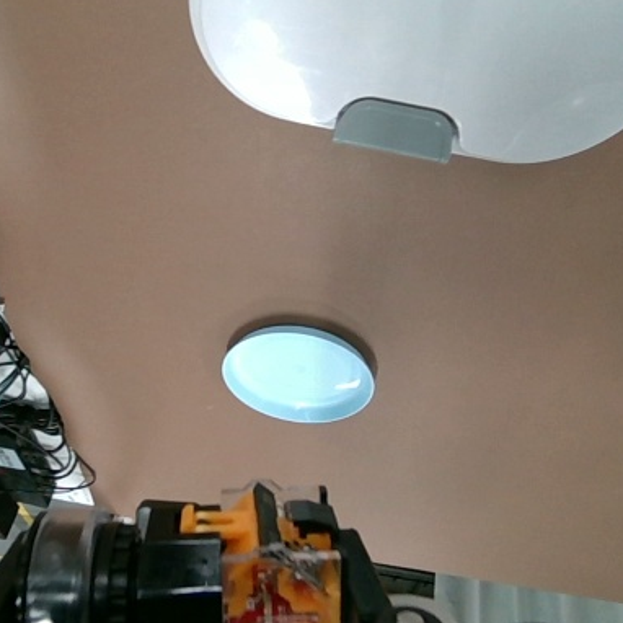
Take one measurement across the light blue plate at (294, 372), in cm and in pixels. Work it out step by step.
True span ~ 18.0 cm
Edge pixels: (222, 374), (371, 374)
Span in pixels = 371 - 222 = 149 px
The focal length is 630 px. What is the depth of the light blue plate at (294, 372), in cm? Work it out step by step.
Distance = focal length * true span / span in pixels = 630 * 18.0 / 149 = 76.1 cm
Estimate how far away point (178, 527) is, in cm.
13.6
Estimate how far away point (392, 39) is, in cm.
30.3
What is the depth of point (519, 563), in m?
1.069
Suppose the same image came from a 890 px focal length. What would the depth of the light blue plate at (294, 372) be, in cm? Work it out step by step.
Distance = focal length * true span / span in pixels = 890 * 18.0 / 149 = 107.5 cm
